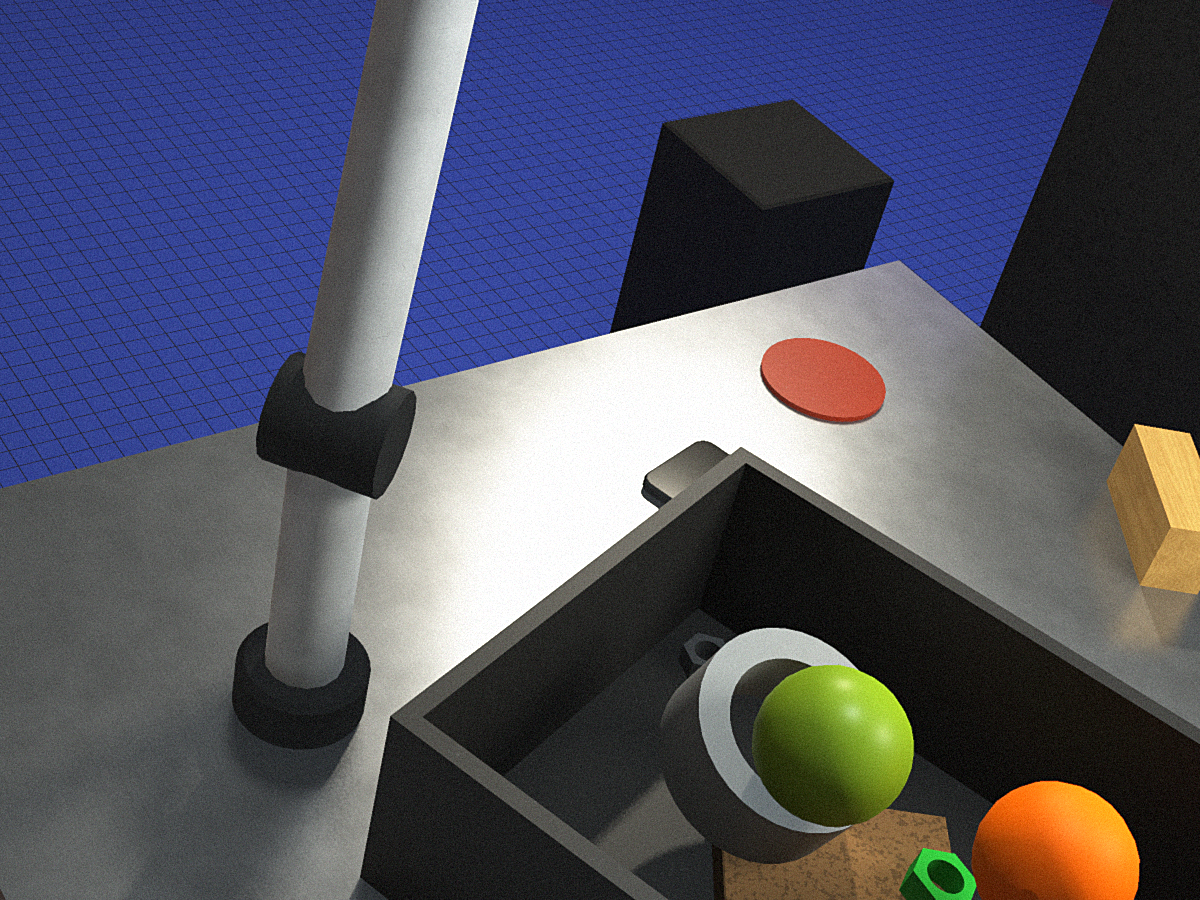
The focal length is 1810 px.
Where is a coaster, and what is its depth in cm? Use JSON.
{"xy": [822, 379], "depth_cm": 130.9}
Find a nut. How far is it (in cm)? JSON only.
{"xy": [940, 874], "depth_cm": 93.5}
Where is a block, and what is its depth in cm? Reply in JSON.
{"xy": [1160, 507], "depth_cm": 119.4}
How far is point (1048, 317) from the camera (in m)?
1.568
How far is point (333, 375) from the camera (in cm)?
82.6
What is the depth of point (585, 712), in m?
1.015
